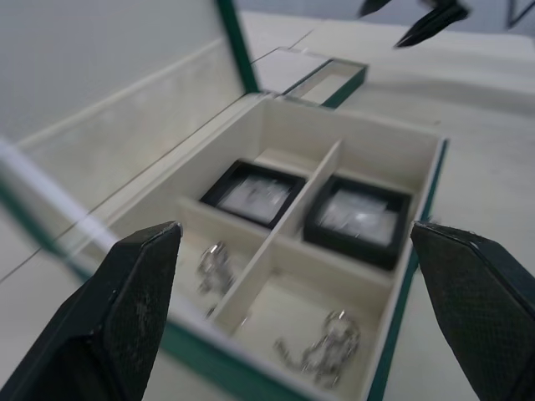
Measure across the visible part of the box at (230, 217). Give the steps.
Physical size ≈ 21.2 cm
Opposite edges: (62, 110), (398, 325)
Apparent size = √((398 - 62)² + (325 - 110)²) = 399 px
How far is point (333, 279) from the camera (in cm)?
20.4
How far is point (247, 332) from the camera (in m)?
0.196
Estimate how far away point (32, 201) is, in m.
0.176
